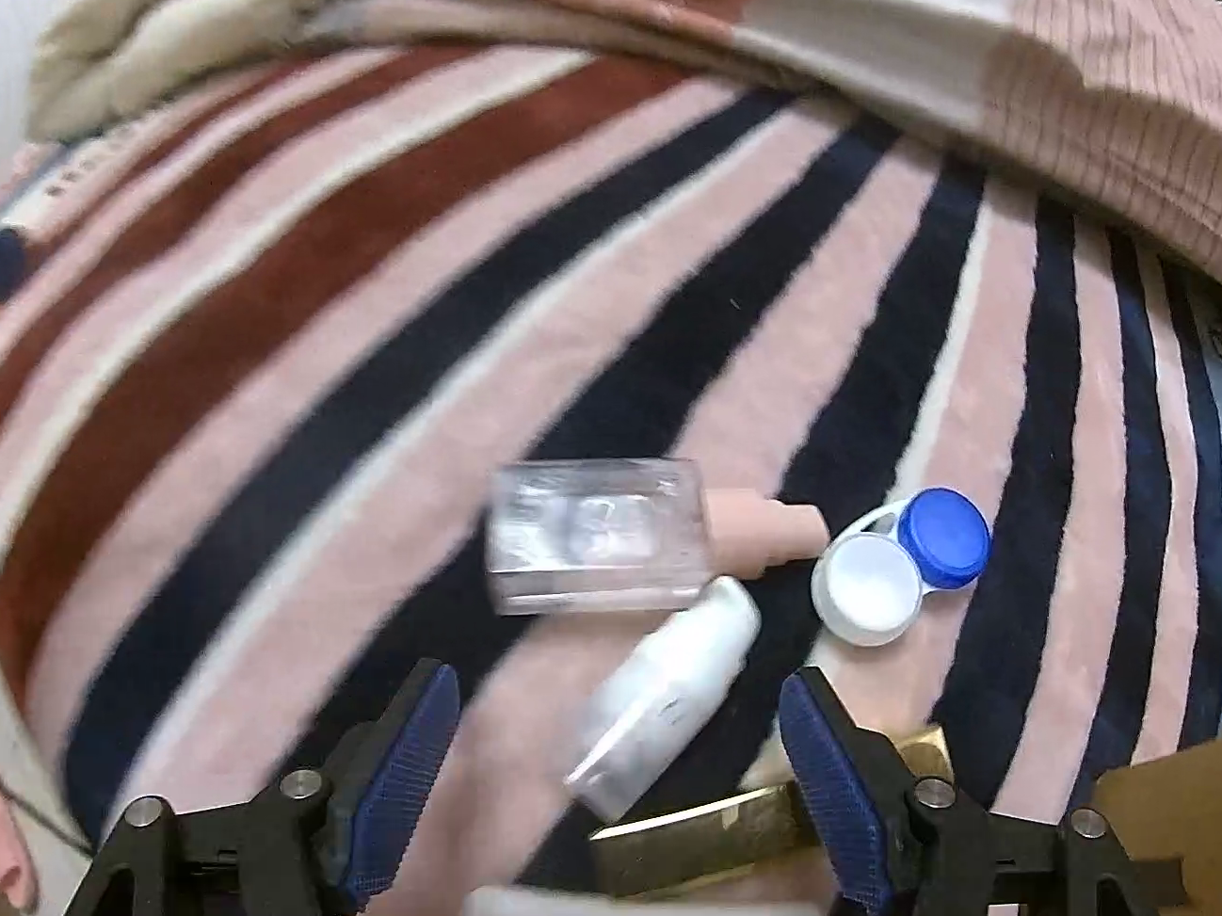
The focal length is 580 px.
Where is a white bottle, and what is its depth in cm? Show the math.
Pixel: (668, 693)
Edges: (623, 662), (700, 729)
Span in the image = sqrt((700 - 623)**2 + (729 - 662)**2) = 102 px
True span ~ 2.3 cm
Distance from the camera = focal length * true span / span in the image = 580 * 2.3 / 102 = 13.1 cm
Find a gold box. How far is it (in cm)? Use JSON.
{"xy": [697, 834], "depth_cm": 11.5}
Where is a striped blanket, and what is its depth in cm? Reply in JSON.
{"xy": [349, 335], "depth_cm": 18.6}
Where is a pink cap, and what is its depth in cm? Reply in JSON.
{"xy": [761, 532], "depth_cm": 14.6}
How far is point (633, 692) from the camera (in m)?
0.12
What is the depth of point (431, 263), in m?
0.20
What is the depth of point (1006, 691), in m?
0.14
